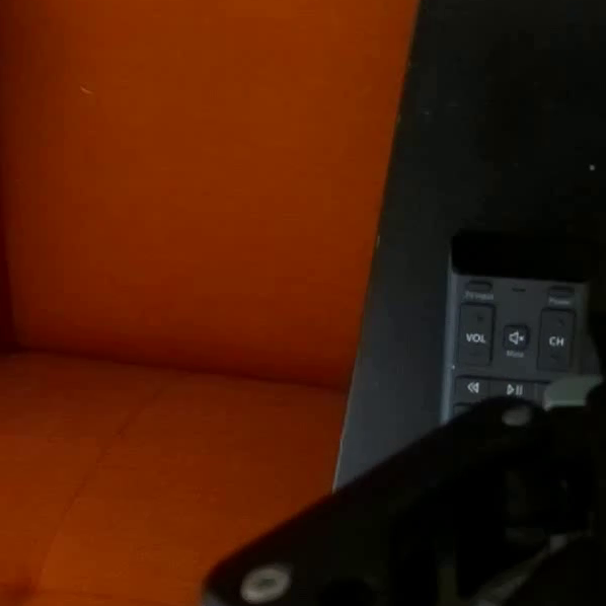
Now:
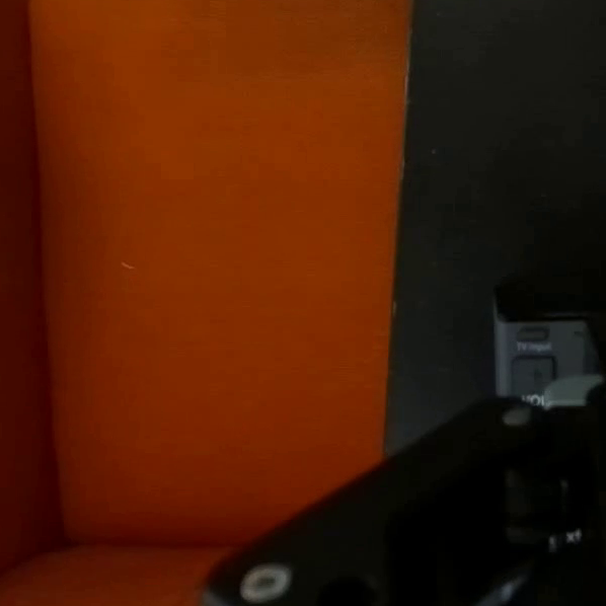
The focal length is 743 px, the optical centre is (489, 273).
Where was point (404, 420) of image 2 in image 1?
[374, 331]
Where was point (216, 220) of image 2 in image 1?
[180, 58]
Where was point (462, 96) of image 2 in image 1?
[457, 68]
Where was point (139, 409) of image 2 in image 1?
[93, 235]
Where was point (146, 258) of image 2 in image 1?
[105, 87]
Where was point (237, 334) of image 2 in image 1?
[195, 176]
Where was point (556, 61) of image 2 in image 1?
[543, 51]
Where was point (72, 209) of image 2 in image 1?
[28, 23]
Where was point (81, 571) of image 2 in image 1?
[33, 377]
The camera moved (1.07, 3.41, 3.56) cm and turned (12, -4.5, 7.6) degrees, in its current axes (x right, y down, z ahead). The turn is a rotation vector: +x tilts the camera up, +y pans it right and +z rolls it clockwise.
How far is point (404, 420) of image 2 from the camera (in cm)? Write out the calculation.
Match in image 1: (374, 331)
Lens distortion: small
Corrected for the turn = (374, 331) rotated by (-12, 4.5, -7.6) degrees = (449, 503)
Parallax in y = 503 - 420 = 83 px
Pixels from centre = 503 - 273 = 230 px
Depth = (focal length · move down - pixels from centre · move ahead) / parallax = (743 · 3.41 - 230 · 3.56) / 83 = (2533.63 - 818.8) / 83 = 1714.83 / 83 = 20.7 cm
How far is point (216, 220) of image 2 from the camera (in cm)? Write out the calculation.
Match in image 1: (180, 58)
Lens distortion: small
Corrected for the turn = (180, 58) rotated by (-12, 4.5, -7.6) degrees = (241, 259)
Parallax in y = 259 - 220 = 39 px
Pixels from centre = 259 - 273 = -14 px
Depth = (focal length · move down - pixels from centre · move ahead) / parallax = (743 · 3.41 - (-14) · 3.56) / 39 = (2533.63 - (-49.84)) / 39 = 2583.47 / 39 = 66.2 cm
